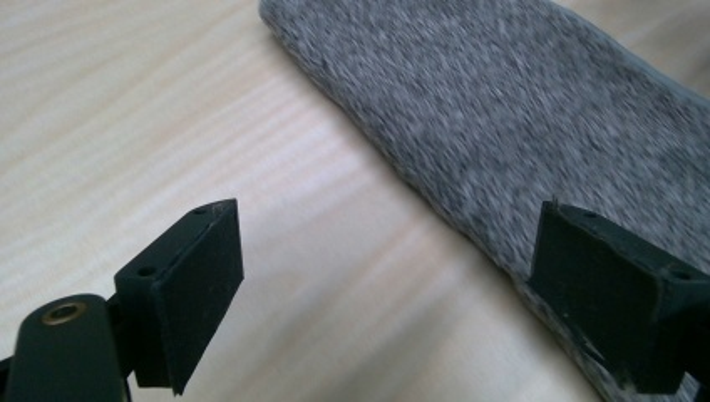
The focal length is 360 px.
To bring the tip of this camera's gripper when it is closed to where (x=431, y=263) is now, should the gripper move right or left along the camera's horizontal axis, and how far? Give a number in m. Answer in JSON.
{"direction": "right", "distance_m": 0.019}

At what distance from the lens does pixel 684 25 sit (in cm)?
20.6

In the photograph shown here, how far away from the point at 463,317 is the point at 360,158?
74 millimetres

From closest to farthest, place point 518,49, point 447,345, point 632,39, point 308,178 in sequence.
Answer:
point 447,345 → point 308,178 → point 518,49 → point 632,39

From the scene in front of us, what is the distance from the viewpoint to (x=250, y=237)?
0.137 m

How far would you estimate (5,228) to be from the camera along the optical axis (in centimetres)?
13.3

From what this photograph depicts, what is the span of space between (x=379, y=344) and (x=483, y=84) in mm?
120

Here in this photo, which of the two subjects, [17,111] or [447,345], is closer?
[447,345]

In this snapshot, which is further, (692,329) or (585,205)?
(585,205)

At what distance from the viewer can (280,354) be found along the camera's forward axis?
0.395ft

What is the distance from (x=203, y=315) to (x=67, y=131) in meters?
0.129

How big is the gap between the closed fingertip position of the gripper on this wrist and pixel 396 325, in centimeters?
3.8

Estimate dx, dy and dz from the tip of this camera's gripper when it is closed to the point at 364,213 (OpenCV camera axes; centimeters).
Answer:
(-0.6, -0.3, 3.0)

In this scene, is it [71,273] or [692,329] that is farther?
[71,273]

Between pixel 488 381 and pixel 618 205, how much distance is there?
0.086 m

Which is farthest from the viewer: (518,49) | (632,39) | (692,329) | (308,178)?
(632,39)

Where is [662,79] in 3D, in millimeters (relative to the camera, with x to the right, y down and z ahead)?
(139, -55, 163)

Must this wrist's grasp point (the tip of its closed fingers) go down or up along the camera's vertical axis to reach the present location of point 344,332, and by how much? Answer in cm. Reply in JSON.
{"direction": "down", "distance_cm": 3.7}

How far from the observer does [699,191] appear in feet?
0.468

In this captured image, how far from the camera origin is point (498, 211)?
5.44 inches

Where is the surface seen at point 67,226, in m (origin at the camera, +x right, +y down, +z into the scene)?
(-0.107, 0.010, 0.134)

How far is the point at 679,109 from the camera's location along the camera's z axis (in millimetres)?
156

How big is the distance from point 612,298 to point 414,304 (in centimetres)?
6.9

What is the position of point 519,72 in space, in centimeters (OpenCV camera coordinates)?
(7.6, -5.9, 16.7)

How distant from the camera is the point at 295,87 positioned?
169mm

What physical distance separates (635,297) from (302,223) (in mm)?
104

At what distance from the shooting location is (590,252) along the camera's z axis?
74 millimetres
